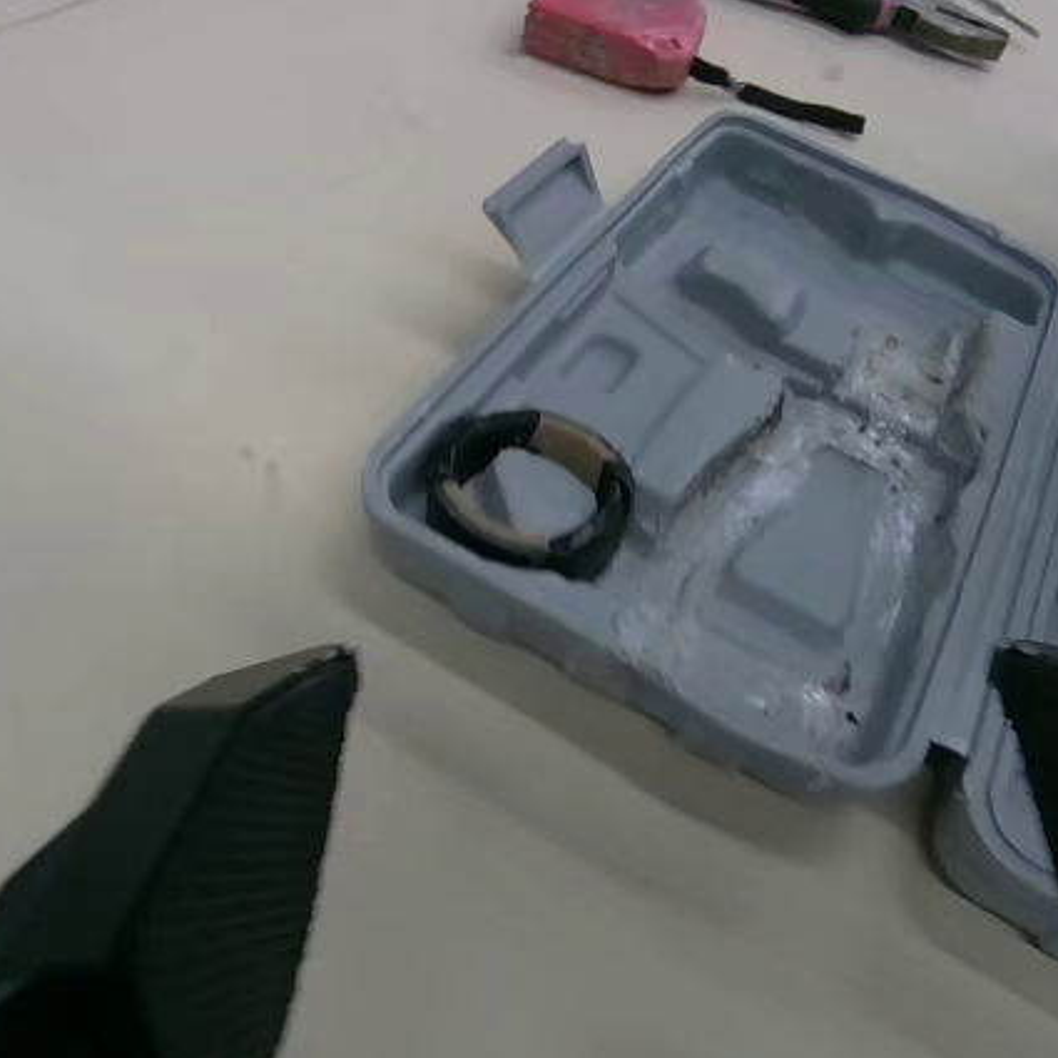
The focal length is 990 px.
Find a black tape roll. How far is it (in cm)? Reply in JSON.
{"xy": [469, 444], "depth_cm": 20.5}
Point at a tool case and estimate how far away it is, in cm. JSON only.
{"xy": [907, 466], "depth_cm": 24.1}
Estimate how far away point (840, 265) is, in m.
0.289
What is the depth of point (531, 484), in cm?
20.9
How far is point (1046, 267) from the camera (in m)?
0.285
